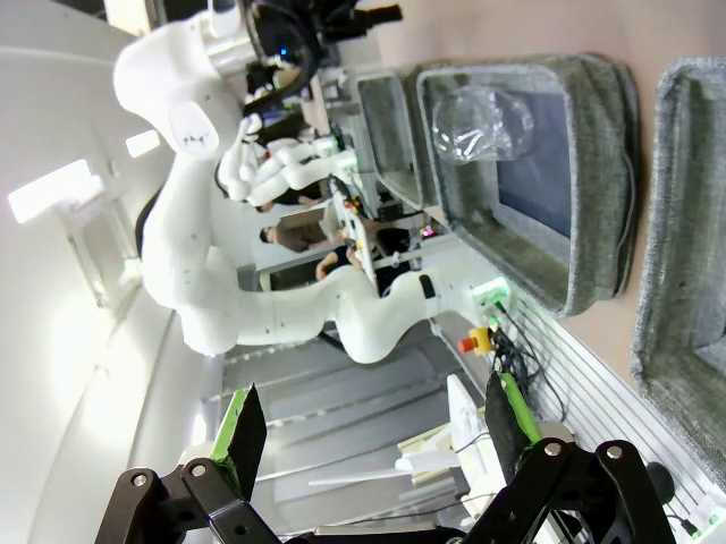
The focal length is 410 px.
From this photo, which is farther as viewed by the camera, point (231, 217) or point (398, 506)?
point (231, 217)

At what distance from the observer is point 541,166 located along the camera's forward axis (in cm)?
42.1

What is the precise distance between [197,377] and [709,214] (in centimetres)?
432.0

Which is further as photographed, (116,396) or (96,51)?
(96,51)

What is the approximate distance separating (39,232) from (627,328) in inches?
104.27

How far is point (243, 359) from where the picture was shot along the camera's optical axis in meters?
4.764

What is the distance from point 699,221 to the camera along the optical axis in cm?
21.6

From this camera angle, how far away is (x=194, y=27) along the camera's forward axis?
356 millimetres

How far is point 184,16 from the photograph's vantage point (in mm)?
4707

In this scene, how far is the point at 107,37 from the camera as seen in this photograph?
3.173 m

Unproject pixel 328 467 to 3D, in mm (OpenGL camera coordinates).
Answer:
(-291, -1688, -3529)

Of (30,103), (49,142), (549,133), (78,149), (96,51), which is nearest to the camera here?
(549,133)

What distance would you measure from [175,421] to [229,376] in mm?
1434

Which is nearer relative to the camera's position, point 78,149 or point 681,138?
point 681,138

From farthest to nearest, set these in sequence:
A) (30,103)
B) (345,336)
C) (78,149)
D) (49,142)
(78,149)
(49,142)
(30,103)
(345,336)

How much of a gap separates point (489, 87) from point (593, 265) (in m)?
0.242

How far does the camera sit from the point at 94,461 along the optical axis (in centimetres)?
183.8

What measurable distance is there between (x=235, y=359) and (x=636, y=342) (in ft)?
16.081

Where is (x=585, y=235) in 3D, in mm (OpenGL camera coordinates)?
(179, 37, -295)

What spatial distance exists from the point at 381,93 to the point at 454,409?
0.893 m

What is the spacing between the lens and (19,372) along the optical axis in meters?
1.474

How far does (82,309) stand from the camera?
2210 mm

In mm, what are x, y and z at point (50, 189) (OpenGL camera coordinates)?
(-1965, 588, -2065)
